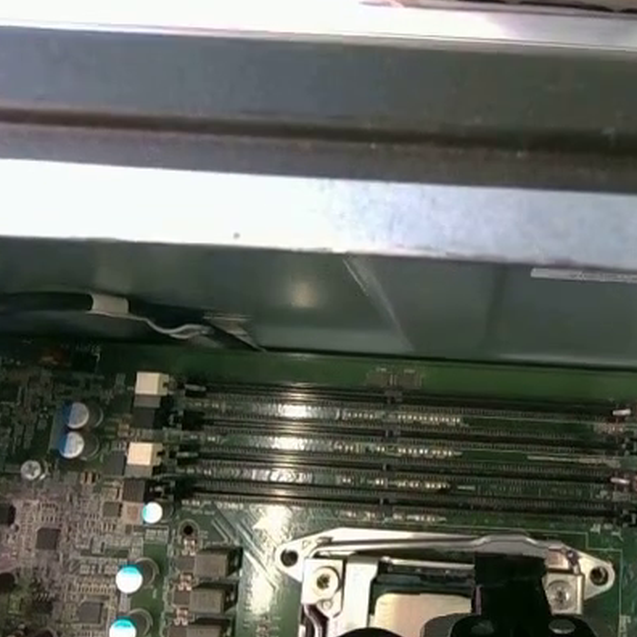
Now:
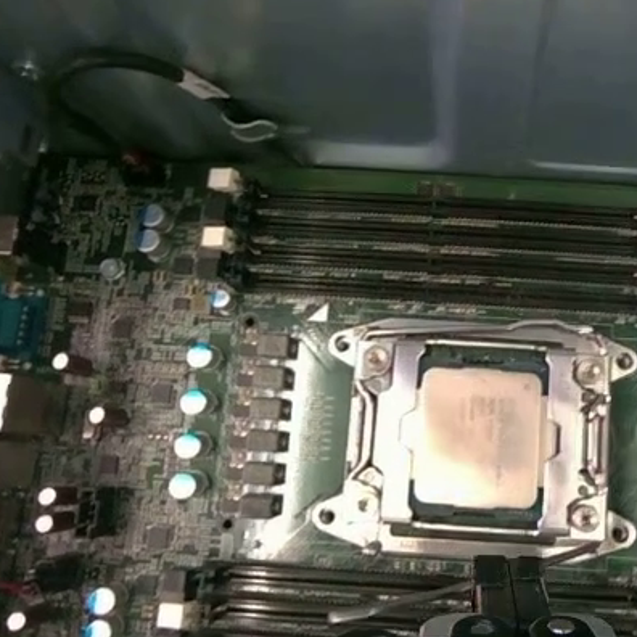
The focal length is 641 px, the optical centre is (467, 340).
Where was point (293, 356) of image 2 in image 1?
[235, 569]
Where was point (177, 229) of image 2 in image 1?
[108, 422]
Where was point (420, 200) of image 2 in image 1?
[374, 395]
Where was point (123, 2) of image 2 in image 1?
[1, 266]
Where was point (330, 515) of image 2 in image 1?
out of view
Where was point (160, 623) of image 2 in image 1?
out of view
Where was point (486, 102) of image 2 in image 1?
[438, 328]
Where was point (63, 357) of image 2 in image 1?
out of view
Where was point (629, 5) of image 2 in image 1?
[593, 300]
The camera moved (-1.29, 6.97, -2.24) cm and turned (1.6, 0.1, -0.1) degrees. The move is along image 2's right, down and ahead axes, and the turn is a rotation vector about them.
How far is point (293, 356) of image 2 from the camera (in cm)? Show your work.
Same point in image 1: (235, 569)
Lens distortion: small
Corrected for the turn = (235, 569) rotated by (-1.6, -0.1, 0.1) degrees = (231, 589)
Parallax in y = 589 - 356 = 233 px
Pixels from centre = 589 - 340 = 249 px
Depth = (focal length * move down - pixels from centre * move ahead) / parallax = (641 * 6.97 - 249 * (-2.24)) / 233 = (4467.77 - (-557.76)) / 233 = 5025.53 / 233 = 21.6 cm
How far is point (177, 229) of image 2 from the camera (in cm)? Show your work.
Same point in image 1: (108, 422)
Lens distortion: small
Corrected for the turn = (108, 422) rotated by (-1.6, -0.1, 0.1) degrees = (105, 440)
Parallax in y = 440 - 229 = 211 px
Pixels from centre = 440 - 340 = 100 px
Depth = (focal length * move down - pixels from centre * move ahead) / parallax = (641 * 6.97 - 100 * (-2.24)) / 211 = (4467.77 - (-224)) / 211 = 4691.77 / 211 = 22.2 cm
